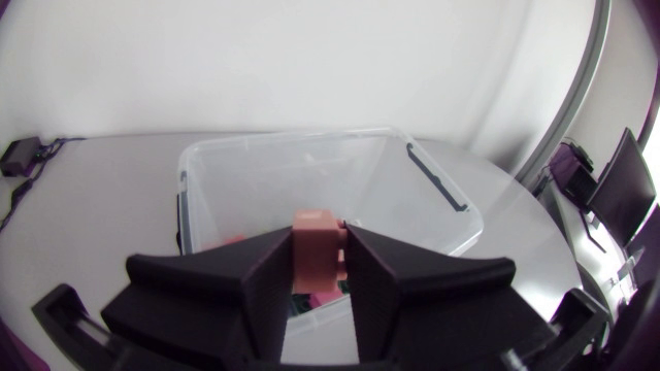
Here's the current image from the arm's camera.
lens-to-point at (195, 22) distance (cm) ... 34.0
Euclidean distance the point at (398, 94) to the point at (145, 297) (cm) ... 62.8
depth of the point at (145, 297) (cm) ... 3.5
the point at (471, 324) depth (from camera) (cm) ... 3.1
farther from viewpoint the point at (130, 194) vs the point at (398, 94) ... point at (398, 94)
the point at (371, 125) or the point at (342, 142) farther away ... point at (371, 125)
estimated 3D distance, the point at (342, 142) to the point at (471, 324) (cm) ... 26.2
